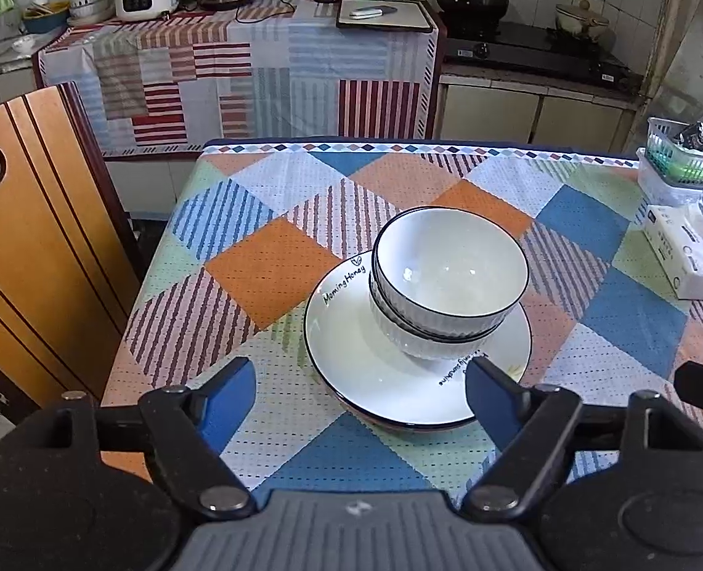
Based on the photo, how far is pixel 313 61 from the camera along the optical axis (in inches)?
49.22

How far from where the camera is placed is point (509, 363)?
377 millimetres

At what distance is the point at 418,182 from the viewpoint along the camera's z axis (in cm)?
62.7

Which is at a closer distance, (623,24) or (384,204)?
(384,204)

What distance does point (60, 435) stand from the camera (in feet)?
0.255

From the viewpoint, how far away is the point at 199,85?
1290 mm

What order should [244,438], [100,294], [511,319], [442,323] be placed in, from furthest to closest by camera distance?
[100,294] > [511,319] > [244,438] > [442,323]

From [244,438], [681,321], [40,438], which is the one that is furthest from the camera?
[681,321]

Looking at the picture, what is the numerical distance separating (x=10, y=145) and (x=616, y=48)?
6.181 ft

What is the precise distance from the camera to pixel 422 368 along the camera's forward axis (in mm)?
390

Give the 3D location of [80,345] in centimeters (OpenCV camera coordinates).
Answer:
(-40.4, 9.6, 59.8)

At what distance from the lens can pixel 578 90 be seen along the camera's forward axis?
1288 mm

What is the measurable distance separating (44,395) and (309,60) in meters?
1.143

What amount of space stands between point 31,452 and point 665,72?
1.506 meters

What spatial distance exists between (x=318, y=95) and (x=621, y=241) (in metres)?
1.053

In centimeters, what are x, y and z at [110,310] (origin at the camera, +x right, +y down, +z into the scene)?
(-39.0, 4.4, 67.4)

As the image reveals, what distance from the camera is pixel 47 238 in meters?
0.528

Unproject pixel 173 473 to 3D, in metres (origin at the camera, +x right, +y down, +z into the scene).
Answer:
(-0.029, 0.031, 0.067)

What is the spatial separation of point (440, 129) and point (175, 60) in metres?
0.879

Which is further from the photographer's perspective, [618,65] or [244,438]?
[618,65]

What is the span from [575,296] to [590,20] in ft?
4.326

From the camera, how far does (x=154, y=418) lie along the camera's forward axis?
86 millimetres

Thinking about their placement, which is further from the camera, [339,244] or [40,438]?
[339,244]
